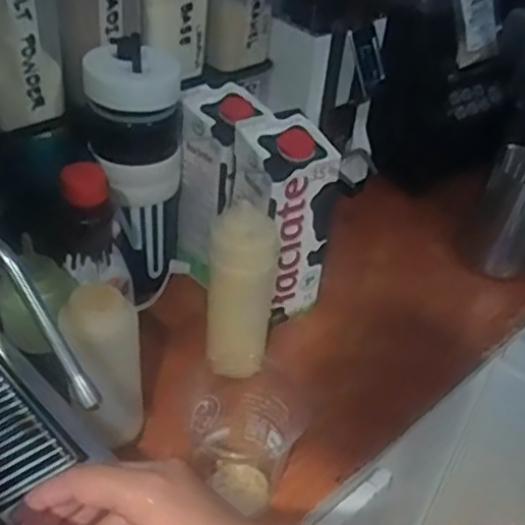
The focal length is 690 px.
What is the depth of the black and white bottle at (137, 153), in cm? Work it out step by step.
Edge pixels: (129, 35), (139, 304)
True size: about 26.6 cm
Size in the image = sqrt((139 - 129)^2 + (304 - 35)^2) = 269 px
Distance = focal length * true size / size in the image = 690 * 26.6 / 269 = 68.2 cm
